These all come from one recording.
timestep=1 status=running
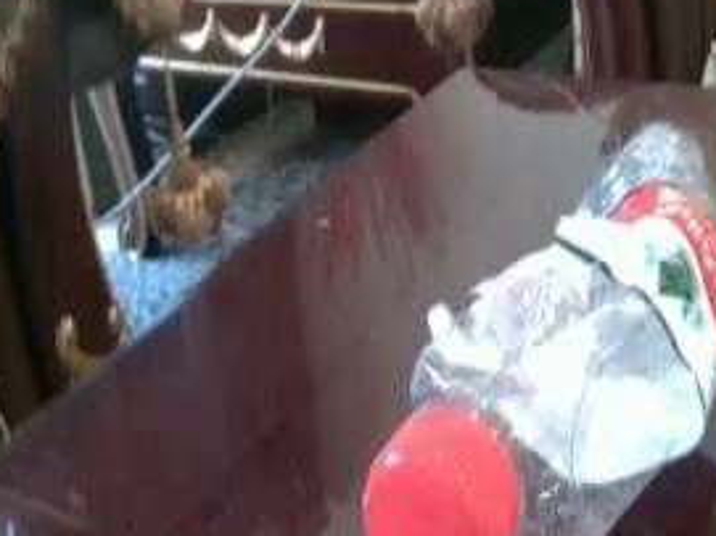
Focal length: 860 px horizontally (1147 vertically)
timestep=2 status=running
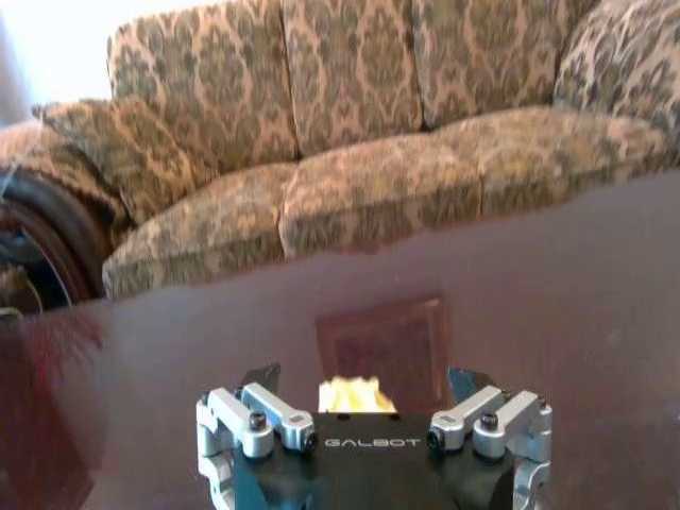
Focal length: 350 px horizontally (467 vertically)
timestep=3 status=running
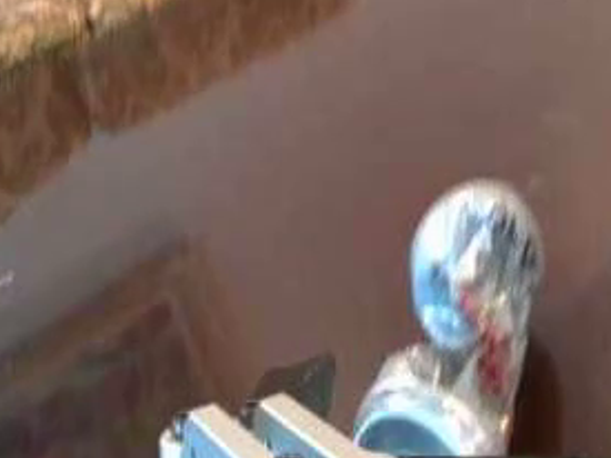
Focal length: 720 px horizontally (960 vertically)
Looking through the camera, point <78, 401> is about 35 centimeters away.
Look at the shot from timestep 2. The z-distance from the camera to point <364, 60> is 138 centimeters.
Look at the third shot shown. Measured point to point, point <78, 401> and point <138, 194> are 15 centimeters apart.
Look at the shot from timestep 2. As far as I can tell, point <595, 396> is 24 centimeters from the camera.
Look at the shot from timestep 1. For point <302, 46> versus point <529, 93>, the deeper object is point <302, 46>.
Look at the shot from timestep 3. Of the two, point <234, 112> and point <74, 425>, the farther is point <234, 112>.
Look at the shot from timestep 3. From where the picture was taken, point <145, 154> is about 52 centimeters away.
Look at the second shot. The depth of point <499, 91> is 136 centimeters.
